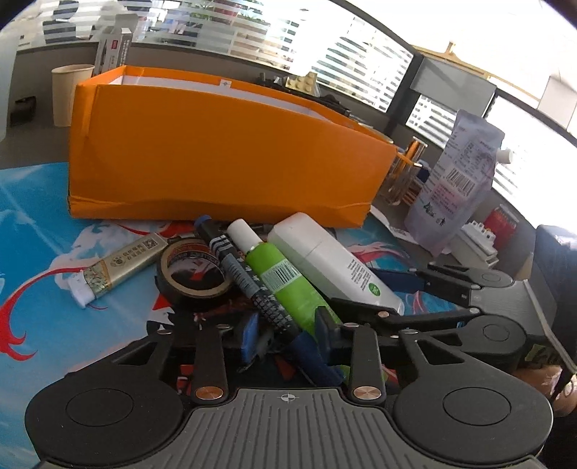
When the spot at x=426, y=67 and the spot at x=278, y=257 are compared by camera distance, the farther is the spot at x=426, y=67.
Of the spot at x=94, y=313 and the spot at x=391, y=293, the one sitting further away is the spot at x=391, y=293.
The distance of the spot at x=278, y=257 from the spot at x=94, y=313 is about 0.127m.
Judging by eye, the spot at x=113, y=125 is 0.129m from the camera.
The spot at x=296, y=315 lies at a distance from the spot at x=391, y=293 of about 0.092m.
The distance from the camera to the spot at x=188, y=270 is 0.184m.
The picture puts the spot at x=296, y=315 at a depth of 0.162m.
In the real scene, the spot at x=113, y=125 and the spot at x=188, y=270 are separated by 0.115m, point to point.
